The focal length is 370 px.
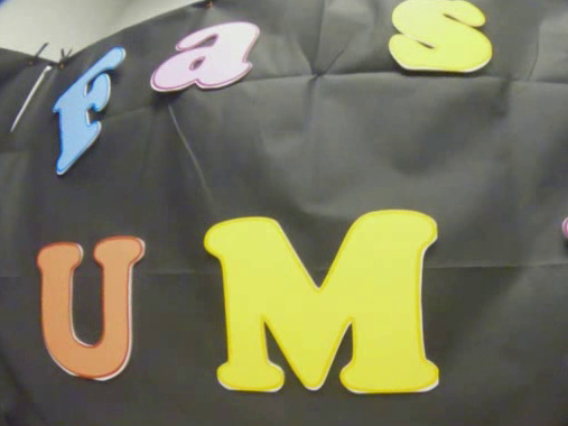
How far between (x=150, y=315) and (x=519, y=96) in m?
0.762

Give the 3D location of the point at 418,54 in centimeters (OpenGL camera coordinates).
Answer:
(21.3, 35.3, -58.1)

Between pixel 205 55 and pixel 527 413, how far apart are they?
0.982 metres

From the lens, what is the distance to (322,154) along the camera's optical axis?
57.2 cm

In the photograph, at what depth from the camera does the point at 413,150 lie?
21.03 inches

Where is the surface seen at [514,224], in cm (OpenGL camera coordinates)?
(33.5, -0.5, -44.9)

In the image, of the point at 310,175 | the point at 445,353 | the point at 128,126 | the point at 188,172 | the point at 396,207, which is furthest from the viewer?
the point at 128,126

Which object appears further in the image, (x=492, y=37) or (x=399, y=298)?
(x=492, y=37)

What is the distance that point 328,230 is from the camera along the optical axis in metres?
0.530

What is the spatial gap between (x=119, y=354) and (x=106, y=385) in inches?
3.26

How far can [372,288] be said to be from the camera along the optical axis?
1.601ft

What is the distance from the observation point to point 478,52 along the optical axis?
0.547 meters

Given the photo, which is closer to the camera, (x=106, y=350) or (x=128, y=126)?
(x=106, y=350)

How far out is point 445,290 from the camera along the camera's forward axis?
0.457m

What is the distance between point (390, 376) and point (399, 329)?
0.270 feet

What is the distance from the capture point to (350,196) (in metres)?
0.538

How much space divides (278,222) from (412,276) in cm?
22.3

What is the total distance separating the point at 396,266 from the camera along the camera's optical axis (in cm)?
48.7

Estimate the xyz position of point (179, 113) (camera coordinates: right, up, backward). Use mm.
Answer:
(-219, 230, -672)

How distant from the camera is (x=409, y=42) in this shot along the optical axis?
1.952 ft

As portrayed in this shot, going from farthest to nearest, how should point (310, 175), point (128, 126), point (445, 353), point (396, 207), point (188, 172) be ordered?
point (128, 126), point (188, 172), point (310, 175), point (396, 207), point (445, 353)

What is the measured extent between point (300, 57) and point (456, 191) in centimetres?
42.2

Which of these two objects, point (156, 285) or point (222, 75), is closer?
point (156, 285)
